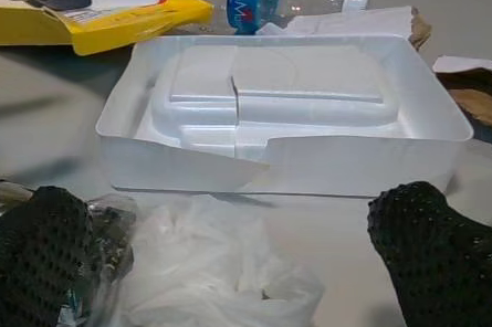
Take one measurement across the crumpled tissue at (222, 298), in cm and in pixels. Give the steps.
Actual size ~ 5.2 cm
Endpoints: (126, 313), (319, 285)
Size in pixels = sqrt((319 - 126)**2 + (313 - 285)**2) = 195 px
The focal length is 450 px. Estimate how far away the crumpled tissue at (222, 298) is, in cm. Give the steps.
Distance = focal length * actual size / size in pixels = 450 * 5.2 / 195 = 12.0 cm
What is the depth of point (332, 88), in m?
0.190
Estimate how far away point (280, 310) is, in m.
0.113
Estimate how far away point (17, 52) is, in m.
0.308
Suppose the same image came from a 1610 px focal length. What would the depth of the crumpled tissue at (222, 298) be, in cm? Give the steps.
Distance = focal length * actual size / size in pixels = 1610 * 5.2 / 195 = 42.9 cm
